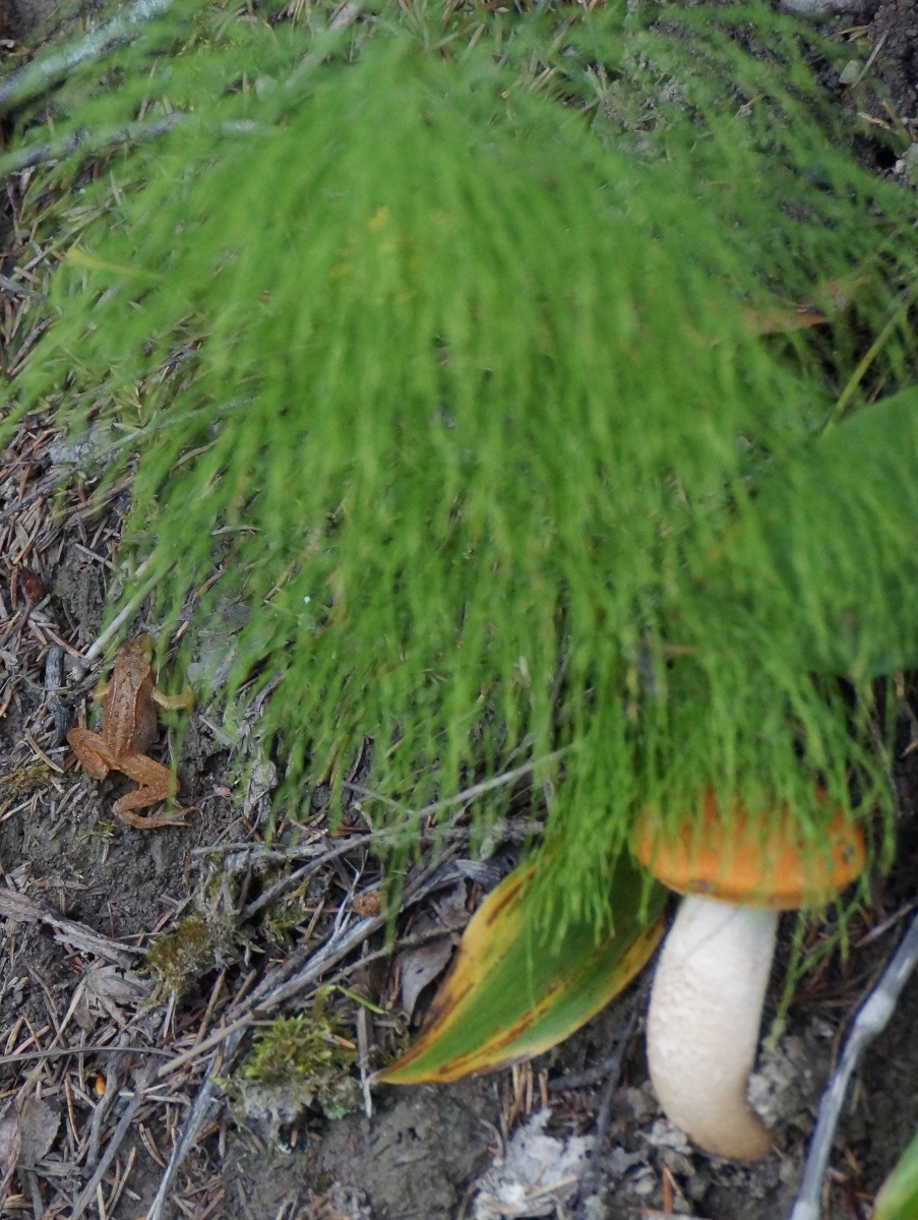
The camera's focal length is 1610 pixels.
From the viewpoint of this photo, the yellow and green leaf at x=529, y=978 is 0.50 metres away.
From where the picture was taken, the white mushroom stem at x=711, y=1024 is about 0.48 metres away.
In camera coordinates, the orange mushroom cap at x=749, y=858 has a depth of 0.45 metres.
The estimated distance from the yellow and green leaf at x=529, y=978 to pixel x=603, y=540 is 0.14 metres.
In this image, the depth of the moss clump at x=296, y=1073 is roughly 0.54 metres.
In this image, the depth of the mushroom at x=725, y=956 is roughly 0.47 metres.
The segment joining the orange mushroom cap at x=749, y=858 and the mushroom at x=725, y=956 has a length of 0.04 metres.
